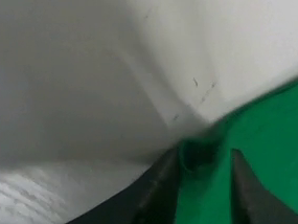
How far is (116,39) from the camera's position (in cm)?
11.5

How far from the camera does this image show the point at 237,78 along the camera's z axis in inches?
5.74

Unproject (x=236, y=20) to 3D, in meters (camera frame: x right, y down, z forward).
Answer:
(0.029, -0.030, 0.131)

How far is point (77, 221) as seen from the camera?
8.8 centimetres

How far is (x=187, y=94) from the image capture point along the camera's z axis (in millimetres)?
139

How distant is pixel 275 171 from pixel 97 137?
0.315 feet

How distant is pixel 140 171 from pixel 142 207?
5.5cm

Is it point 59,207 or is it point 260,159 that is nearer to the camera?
point 59,207

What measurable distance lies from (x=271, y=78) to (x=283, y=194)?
0.242 feet

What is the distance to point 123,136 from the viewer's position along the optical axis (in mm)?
136

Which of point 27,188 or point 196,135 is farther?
point 196,135

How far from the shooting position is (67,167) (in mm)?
132

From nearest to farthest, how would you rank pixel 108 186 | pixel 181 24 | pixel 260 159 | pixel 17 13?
pixel 17 13 → pixel 181 24 → pixel 108 186 → pixel 260 159

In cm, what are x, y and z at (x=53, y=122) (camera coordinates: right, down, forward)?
(-2.6, 0.3, 12.1)

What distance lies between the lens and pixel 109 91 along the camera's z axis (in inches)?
4.86

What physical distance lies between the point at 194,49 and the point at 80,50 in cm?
3.7

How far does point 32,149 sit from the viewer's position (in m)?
0.12

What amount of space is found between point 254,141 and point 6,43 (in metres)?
0.10

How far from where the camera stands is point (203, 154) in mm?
157

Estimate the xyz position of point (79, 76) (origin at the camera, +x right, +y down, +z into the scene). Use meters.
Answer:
(-0.018, -0.010, 0.116)

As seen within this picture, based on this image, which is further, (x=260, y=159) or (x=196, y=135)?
(x=260, y=159)

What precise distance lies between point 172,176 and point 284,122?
0.07 meters

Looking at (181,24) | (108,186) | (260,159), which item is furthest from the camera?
(260,159)
